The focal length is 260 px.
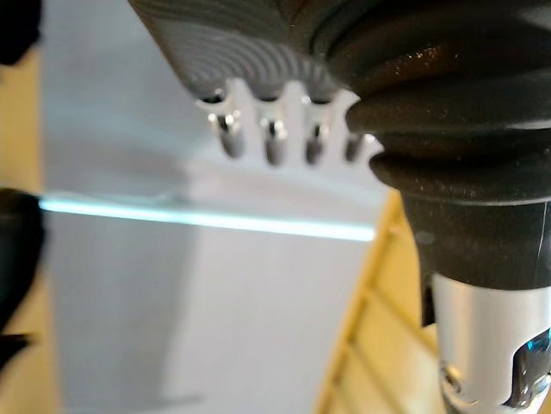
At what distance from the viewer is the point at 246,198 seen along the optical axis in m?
0.77

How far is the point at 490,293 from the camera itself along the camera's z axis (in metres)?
0.09

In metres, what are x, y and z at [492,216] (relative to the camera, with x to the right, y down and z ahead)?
(0.058, 0.000, 0.073)

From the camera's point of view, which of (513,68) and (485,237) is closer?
(513,68)

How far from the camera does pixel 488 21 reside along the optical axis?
4.3cm

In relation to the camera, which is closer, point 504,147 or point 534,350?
point 504,147

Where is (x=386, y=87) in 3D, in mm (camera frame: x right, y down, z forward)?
(25, -31, 64)

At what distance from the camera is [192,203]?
0.72 meters

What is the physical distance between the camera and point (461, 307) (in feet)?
0.30

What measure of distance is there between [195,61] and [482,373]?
15.1cm

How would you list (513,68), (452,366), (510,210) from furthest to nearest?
1. (452,366)
2. (510,210)
3. (513,68)

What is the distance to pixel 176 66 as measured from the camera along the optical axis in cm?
9.6

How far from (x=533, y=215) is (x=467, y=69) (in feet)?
0.14

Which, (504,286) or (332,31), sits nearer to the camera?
(332,31)

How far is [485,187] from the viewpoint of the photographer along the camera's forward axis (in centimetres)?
6.2

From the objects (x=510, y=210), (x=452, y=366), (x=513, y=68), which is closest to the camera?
(x=513, y=68)

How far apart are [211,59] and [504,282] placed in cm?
11.7

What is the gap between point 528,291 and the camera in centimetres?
8.0

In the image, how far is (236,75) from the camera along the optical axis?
9.9 centimetres

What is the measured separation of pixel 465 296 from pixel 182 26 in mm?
124

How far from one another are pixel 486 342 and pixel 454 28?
0.10m

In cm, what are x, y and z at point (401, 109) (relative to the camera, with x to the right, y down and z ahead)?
(2.9, -2.6, 6.3)

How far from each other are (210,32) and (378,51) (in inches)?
1.92
